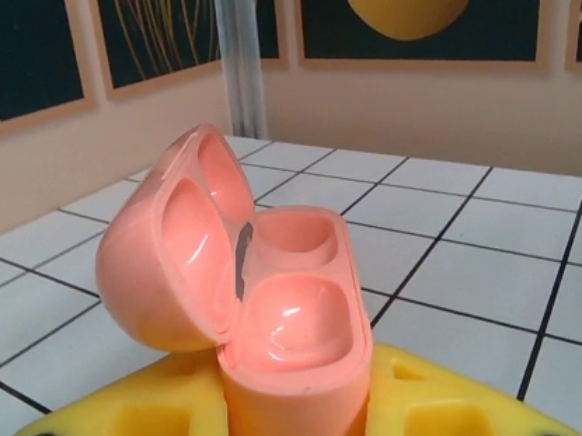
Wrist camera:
(1) Between the pink charging case at (283, 325) and point (410, 265), what's the distance? Give it in centimetres. Leave out the unit.
Solution: 38
(2) If I'm looking through this camera, how far away is the pink charging case at (283, 325)? Give it in centimetres. Leave out the unit.
Solution: 8
(3) Along the optical axis, what's the offset from point (492, 234) to point (142, 168)? Give it in centimetres. Leave out the unit.
Solution: 23
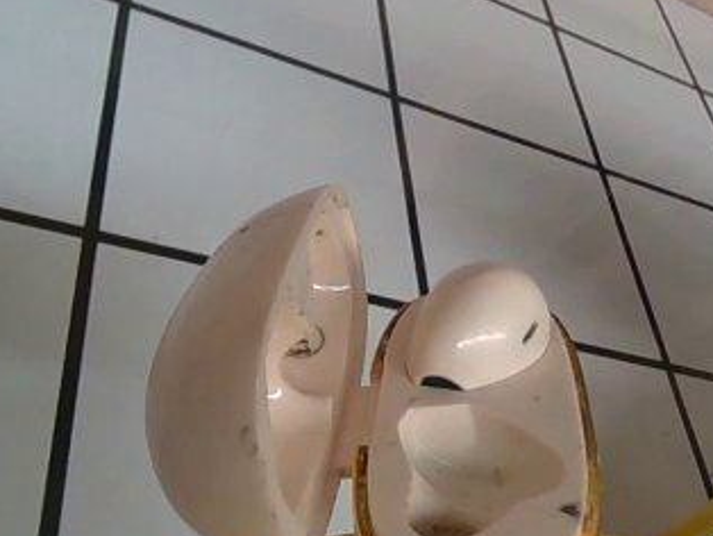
(4) Between point (466, 139) and point (684, 419), what's the distance? Give it in centimetres. Leave out the unit.
Solution: 13
(5) If I'm looking through this camera, how far away is the open beige gold-rimmed case at (475, 493)? Give it in centimetres. Leave out the unit.
Solution: 8
(6) Along the optical axis, what's the offset from point (141, 530) to point (466, 139)? Give it in centimetres. Leave out the unit.
Solution: 15
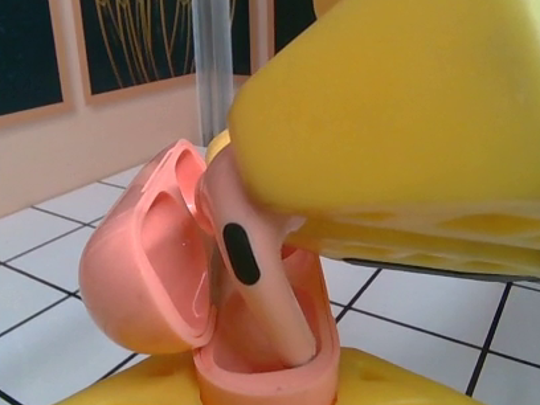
(7) Between the coral-pink charging case at (262, 397) and the lid at (143, 277), what's the distance? Give it in centimetres. Leave out the unit.
Solution: 2
(8) If I'm looking through this camera, how far away is the coral-pink charging case at (262, 397)? Give it in centimetres. Leave out the unit.
Solution: 7
(9) Along the optical axis, what's the offset from the coral-pink earbud at (254, 271) to point (24, 364)? Give it in centimetres. Leave out the unit.
Solution: 28
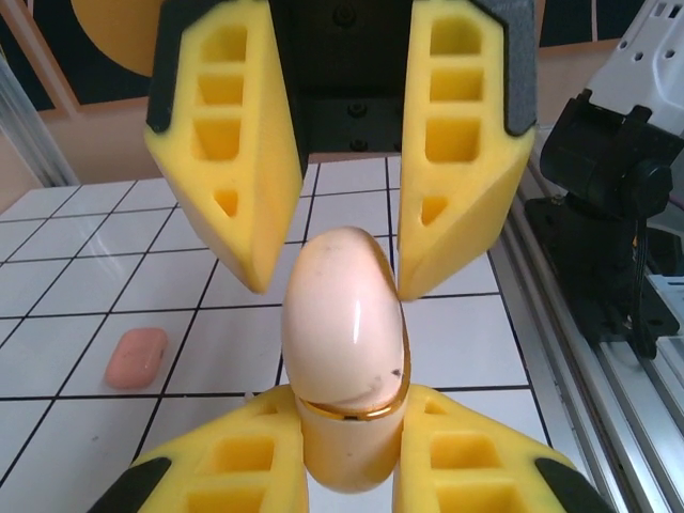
(10) Between the pink case at (137, 358) and point (549, 423), what's the distance? Give it in centimetres. Leave out the unit.
Solution: 33
(11) If I'm looking through this camera, how far away is the pink case at (137, 358)? Give it in centimetres. Leave out the unit.
Solution: 37
